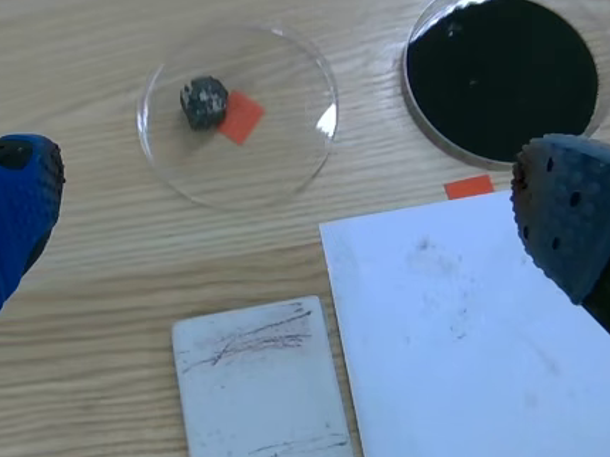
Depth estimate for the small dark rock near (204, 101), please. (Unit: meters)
about 0.241 meters
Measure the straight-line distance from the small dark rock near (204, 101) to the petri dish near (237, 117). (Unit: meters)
about 0.026 meters
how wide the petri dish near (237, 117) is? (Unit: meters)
about 0.094 meters
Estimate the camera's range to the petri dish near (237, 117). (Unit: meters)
about 0.262 meters
